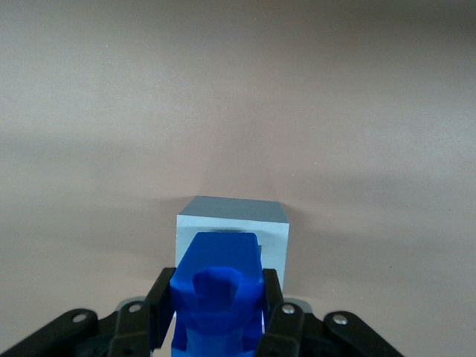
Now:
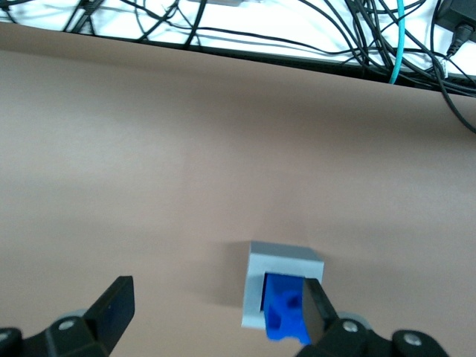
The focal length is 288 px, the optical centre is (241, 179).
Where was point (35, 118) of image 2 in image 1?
out of view
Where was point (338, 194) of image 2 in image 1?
[320, 124]
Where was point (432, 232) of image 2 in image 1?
[456, 176]
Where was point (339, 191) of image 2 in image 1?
[323, 119]
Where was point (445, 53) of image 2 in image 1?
out of view
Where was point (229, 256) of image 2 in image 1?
[167, 217]
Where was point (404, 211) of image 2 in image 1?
[417, 147]
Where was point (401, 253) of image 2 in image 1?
[409, 207]
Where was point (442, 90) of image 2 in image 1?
out of view
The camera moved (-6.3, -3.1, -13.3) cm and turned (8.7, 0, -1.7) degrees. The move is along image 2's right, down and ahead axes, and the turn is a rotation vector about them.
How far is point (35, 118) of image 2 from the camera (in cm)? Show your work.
Same point in image 1: out of view, so can't triangulate
Depth by eye ≈ 43.6 cm
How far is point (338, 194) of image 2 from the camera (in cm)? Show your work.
Same point in image 1: (320, 124)
Lens distortion: small
With the camera's turn undone = (320, 124) rotated by (-8.7, 0, 1.7) degrees = (320, 171)
Parallax in y = 171 - 194 = -23 px
Pixels from centre = 171 - 179 = -8 px
Depth = (focal length × move down - pixels from centre × move ahead) / parallax = (288 × (-3.1) - (-8) × (-13.3)) / (-23) = (-892.8 - 106.4) / (-23) = -999.2 / (-23) = 43.4 cm
